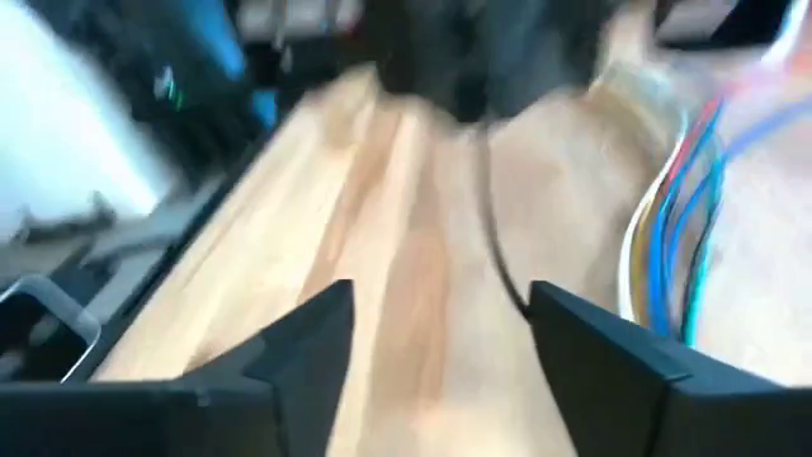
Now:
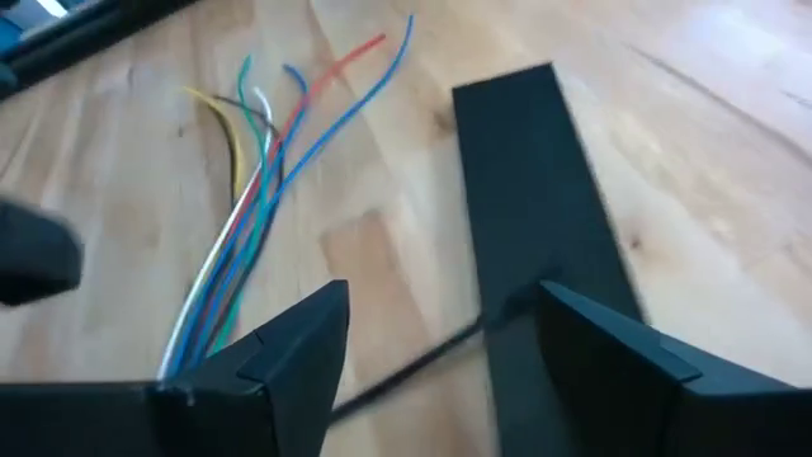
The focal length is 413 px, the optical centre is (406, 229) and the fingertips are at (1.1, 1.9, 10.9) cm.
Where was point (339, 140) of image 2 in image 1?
[778, 138]
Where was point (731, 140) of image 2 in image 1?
out of view
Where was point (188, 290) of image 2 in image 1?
[623, 215]
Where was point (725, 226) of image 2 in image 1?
out of view
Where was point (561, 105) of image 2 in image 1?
out of view
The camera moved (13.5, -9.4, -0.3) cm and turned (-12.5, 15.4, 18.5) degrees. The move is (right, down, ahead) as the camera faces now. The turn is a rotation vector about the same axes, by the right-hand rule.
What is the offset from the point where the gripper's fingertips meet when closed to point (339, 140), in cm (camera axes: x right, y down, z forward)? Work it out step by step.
Match in image 1: (778, 138)
Lens distortion: small
With the camera's turn undone = (778, 138) rotated by (12.5, -15.4, -18.5) degrees = (583, -28)
Parallax in x = 583 − 339 = 244 px
Pixels from centre = 583 − 406 = 177 px
Depth = (focal length × move right − pixels from centre × move ahead) ÷ parallax = (413 × 13.5 − 177 × (-0.3)) ÷ 244 = (5575.5 − (-53.1)) ÷ 244 = 5628.6 ÷ 244 = 23.1 cm
Right of the camera = (x − centre x) × depth ÷ focal length = (339 − 406) × 23.1 ÷ 413 = -3.7 cm
Down from the camera = (y − centre y) × depth ÷ focal length = (140 − 229) × 23.1 ÷ 413 = -5.0 cm
From the fingertips = (right, down, depth) − fingertips = (-3.7, -5.0, 23.1) − (1.1, 1.9, 10.9) = (-4.8, -6.9, 12.2) cm
Would the fingertips close on that exact spot? no
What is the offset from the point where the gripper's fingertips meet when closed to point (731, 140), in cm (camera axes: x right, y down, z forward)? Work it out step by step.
Match in image 1: out of view, so can't triangulate
Estimated depth ≈ 15.7 cm
Right of the camera = (x − centre x) × depth ÷ focal length = (731 − 406) × 15.7 ÷ 413 = 12.4 cm
Down from the camera = (y − centre y) × depth ÷ focal length = (140 − 229) × 15.7 ÷ 413 = -3.4 cm
From the fingertips = (right, down, depth) − fingertips = (12.4, -3.4, 15.7) − (1.1, 1.9, 10.9) = (11.3, -5.3, 4.8) cm
Would the fingertips close on that exact spot? no
